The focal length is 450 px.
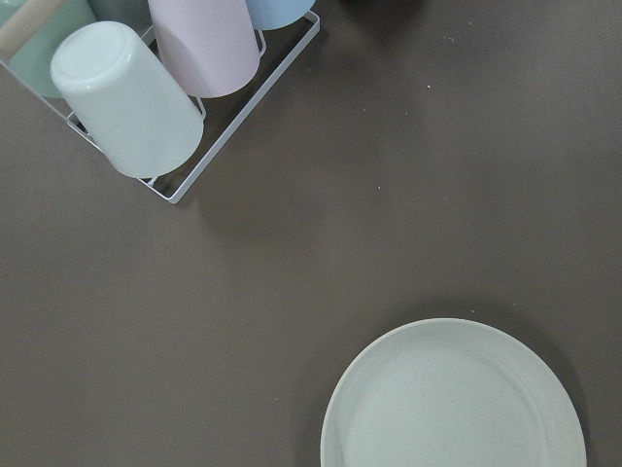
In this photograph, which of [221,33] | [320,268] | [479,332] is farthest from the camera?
[320,268]

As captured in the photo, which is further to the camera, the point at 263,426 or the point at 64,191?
the point at 64,191

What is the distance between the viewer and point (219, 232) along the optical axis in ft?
1.340

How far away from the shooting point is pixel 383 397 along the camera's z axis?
0.371 metres

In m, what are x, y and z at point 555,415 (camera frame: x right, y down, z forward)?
(0.192, 0.142, 0.355)

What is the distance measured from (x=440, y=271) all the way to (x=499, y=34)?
24.1cm

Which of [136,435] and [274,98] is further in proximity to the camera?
[274,98]

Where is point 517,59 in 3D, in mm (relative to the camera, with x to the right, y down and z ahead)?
(197, -168, 431)

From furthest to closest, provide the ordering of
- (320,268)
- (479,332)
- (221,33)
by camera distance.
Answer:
(320,268) → (479,332) → (221,33)

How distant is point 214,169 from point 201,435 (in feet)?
0.759

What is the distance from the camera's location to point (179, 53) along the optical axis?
30.9cm

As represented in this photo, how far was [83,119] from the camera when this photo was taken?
28.4cm

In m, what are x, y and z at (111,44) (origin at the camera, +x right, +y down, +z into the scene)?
(-0.119, -0.114, 0.269)

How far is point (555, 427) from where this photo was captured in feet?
1.163

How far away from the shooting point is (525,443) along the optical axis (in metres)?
0.359

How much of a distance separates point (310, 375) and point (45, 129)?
342 mm

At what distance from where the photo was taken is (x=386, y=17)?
0.446 metres

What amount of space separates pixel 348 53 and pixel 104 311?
32.9 centimetres

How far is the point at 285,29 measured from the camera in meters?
0.441

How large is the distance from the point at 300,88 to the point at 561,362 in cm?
33.4

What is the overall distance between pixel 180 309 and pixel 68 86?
0.204 meters

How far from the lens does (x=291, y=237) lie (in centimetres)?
40.5

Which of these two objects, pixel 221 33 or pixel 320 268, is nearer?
pixel 221 33
